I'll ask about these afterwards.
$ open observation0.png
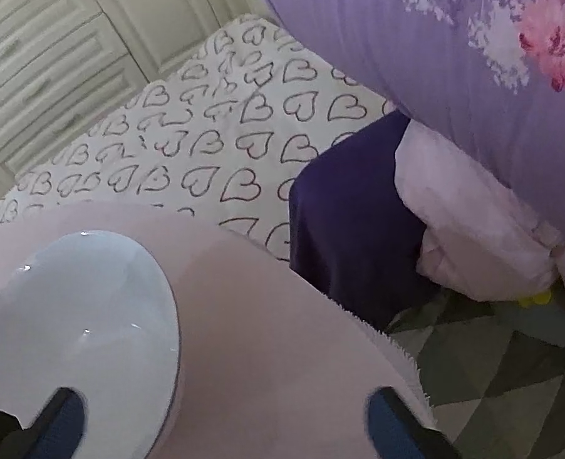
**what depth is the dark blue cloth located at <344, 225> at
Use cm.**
Depth: 36.6 cm.

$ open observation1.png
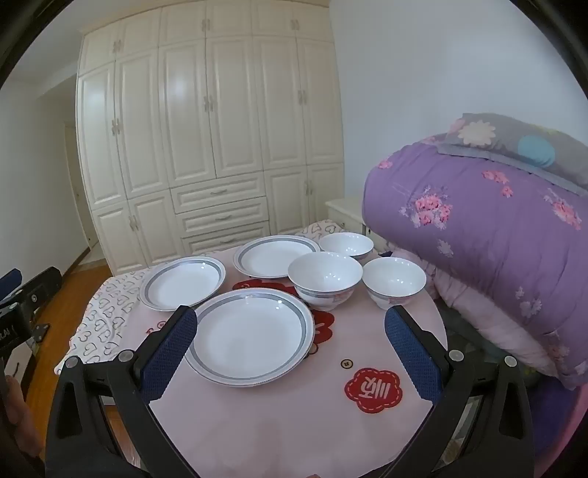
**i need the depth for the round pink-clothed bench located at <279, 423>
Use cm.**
Roughly 20.2 cm.

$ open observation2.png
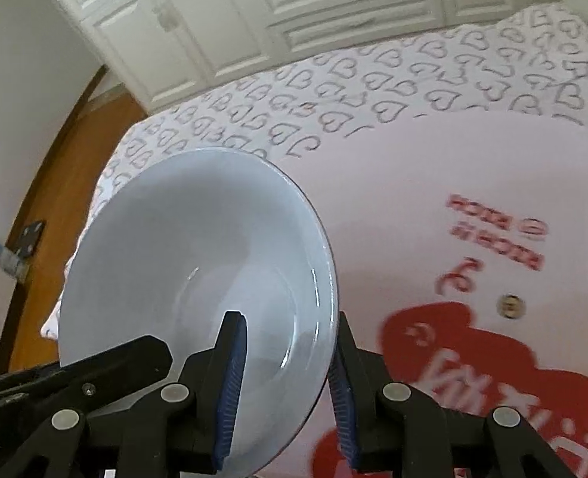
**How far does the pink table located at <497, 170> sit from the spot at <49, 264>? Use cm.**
roughly 193.6 cm

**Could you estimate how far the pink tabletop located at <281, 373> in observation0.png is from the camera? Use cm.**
15.8 cm, roughly.

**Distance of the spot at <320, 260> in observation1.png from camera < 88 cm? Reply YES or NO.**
YES

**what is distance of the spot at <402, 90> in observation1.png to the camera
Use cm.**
It's about 104.6 cm away.

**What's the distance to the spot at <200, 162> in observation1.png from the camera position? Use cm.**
160.6 cm, roughly.

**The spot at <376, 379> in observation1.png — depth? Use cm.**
24.5 cm from the camera.

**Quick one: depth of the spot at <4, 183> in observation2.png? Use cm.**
The depth is 187.0 cm.

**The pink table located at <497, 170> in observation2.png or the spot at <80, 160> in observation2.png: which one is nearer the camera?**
The pink table located at <497, 170> in observation2.png, by the look of it.

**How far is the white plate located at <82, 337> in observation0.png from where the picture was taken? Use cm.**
I'd estimate 16.1 cm.

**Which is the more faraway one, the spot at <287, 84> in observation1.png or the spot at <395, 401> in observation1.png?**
the spot at <287, 84> in observation1.png

